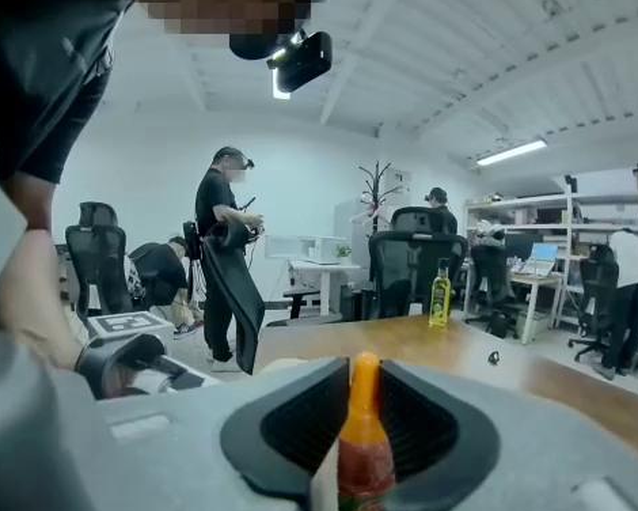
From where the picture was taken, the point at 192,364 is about 155 cm away.
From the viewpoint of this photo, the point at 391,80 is 194 cm away.
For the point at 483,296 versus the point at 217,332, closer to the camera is the point at 217,332.
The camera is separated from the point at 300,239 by 216 cm.
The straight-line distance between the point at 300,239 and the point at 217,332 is 115 cm.
